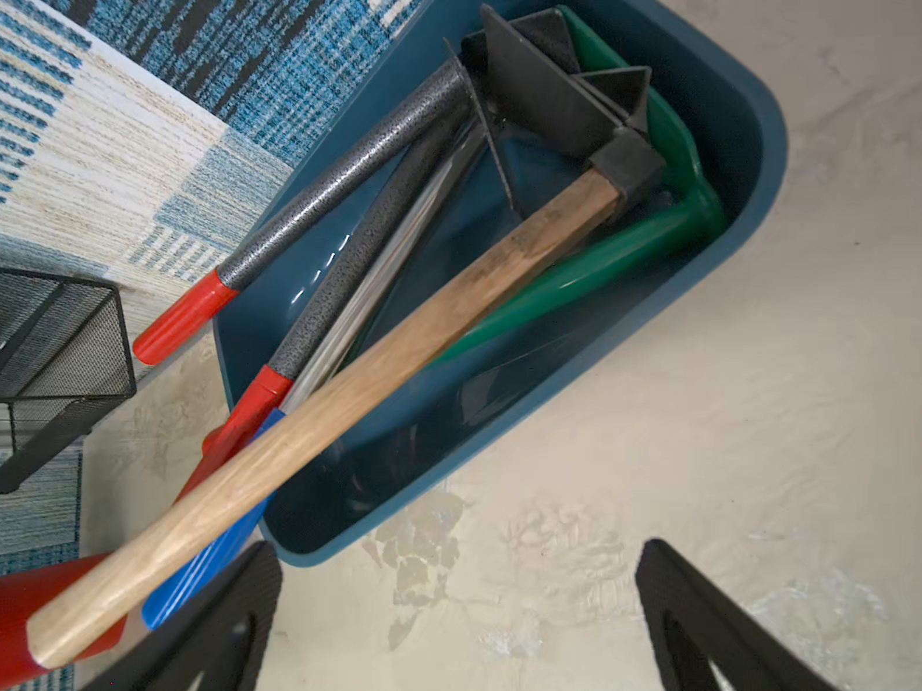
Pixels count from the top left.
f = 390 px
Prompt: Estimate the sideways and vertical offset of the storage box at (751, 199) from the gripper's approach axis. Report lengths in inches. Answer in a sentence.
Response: It's 4.4 inches right and 2.6 inches up in the gripper's frame.

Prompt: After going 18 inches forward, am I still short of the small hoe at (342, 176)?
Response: no

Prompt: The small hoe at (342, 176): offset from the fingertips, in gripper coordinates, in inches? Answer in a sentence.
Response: In the tool frame, the offset from the fingertips to the small hoe at (342, 176) is 3.3 inches left, 2.5 inches up and 9.2 inches forward.

